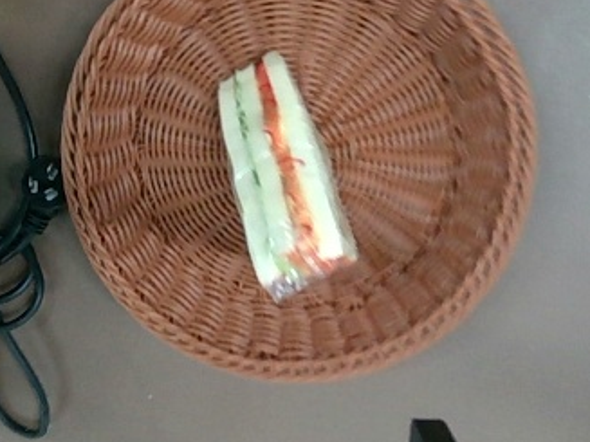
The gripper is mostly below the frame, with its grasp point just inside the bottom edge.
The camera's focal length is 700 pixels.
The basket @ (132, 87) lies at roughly 46.4cm from the camera.
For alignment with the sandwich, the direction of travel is right.
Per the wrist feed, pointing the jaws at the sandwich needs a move up.
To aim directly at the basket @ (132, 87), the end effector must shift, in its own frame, up.
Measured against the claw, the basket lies left.
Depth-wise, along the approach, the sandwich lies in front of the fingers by 23.7cm.
